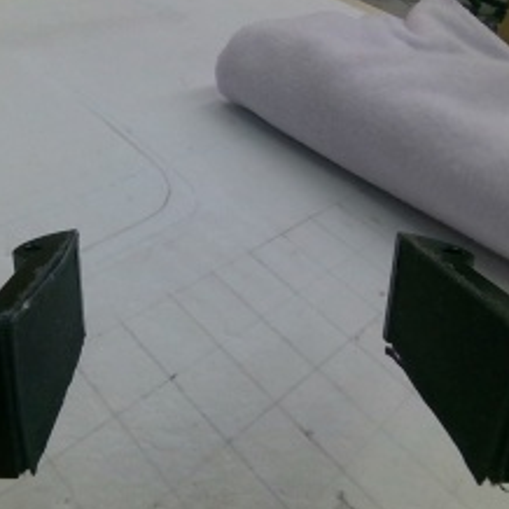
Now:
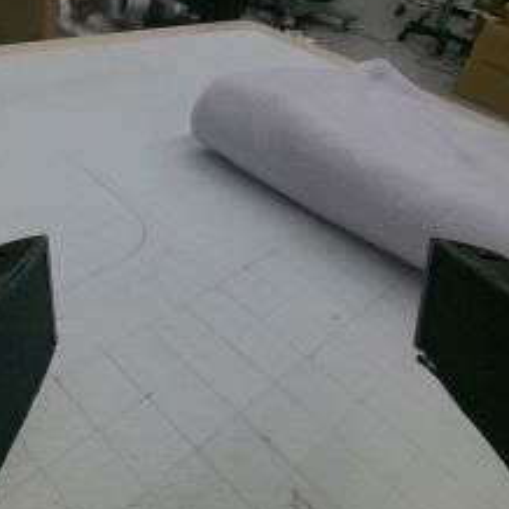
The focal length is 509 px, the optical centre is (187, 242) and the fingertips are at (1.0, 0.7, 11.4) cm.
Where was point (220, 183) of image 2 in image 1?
[251, 140]
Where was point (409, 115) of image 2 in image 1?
[467, 66]
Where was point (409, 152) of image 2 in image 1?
[467, 110]
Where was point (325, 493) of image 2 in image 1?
[375, 499]
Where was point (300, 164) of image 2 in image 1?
[341, 121]
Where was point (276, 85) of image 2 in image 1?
[312, 31]
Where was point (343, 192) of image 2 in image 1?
[391, 153]
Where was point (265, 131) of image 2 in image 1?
[297, 85]
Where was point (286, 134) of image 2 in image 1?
[321, 88]
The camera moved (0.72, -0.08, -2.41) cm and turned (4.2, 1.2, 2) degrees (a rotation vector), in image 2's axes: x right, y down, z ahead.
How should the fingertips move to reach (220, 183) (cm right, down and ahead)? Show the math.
Match in image 1: (251, 140)
Lens distortion: small
With the camera's turn undone = (251, 140) rotated by (-4.2, -1.2, -2) degrees = (237, 177)
Shift in x = 237 - 220 = 17 px
Pixels from centre = 237 - 187 = 50 px
Depth = (focal length · move right - pixels from centre · move ahead) / shift = (509 · 0.72 - 50 · (-2.41)) / 17 = (366.48 - (-120.5)) / 17 = 486.98 / 17 = 28.6 cm
Right of the camera = (x - centre x) · depth / focal length = (220 - 187) · 28.6 / 509 = 1.9 cm
Down from the camera = (y - centre y) · depth / focal length = (183 - 242) · 28.6 / 509 = -3.3 cm
Offset = (right, down, depth) - fingertips = (1.9, -3.3, 28.6) - (1.0, 0.7, 11.4) = (0.9, -4.0, 17.2) cm
If I closed now, would that point be between the fingertips? no
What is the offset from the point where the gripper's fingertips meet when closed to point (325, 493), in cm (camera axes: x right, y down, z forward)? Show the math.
Match in image 1: (375, 499)
Lens distortion: small
With the camera's turn undone = (375, 499) rotated by (-4.2, -1.2, -2) degrees = (380, 539)
Shift in x = 380 - 325 = 55 px
Pixels from centre = 380 - 187 = 193 px
Depth = (focal length · move right - pixels from centre · move ahead) / shift = (509 · 0.72 - 193 · (-2.41)) / 55 = (366.48 - (-465.13)) / 55 = 831.61 / 55 = 15.1 cm
Right of the camera = (x - centre x) · depth / focal length = (325 - 187) · 15.1 / 509 = 4.1 cm
Down from the camera = (y - centre y) · depth / focal length = (493 - 242) · 15.1 / 509 = 7.4 cm
Offset = (right, down, depth) - fingertips = (4.1, 7.4, 15.1) - (1.0, 0.7, 11.4) = (3.1, 6.7, 3.7) cm
If I closed now, would that point be between the fingertips? no
